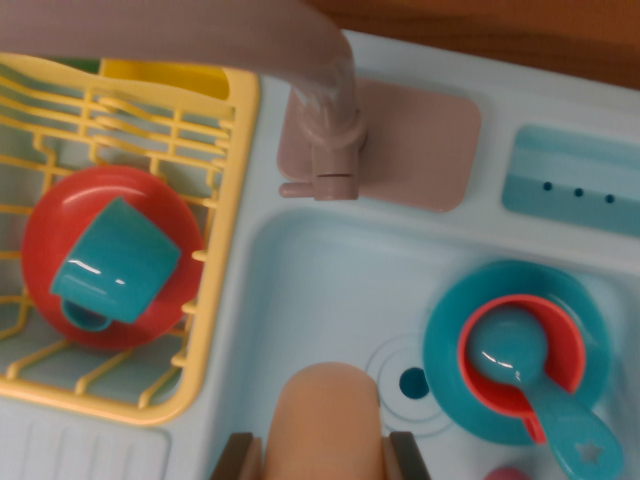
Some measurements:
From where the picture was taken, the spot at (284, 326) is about 34.5 cm away.
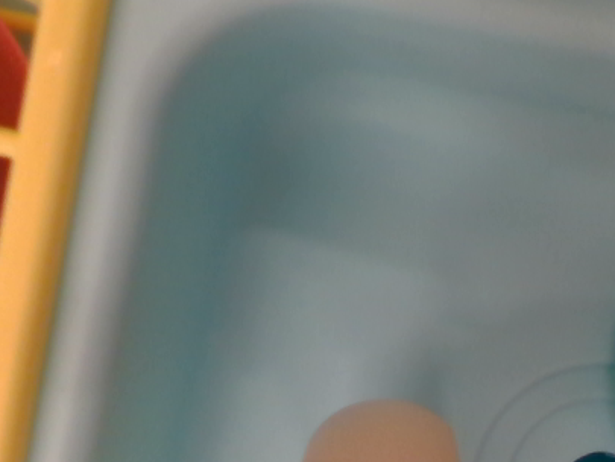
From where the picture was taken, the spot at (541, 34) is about 14.3 cm away.
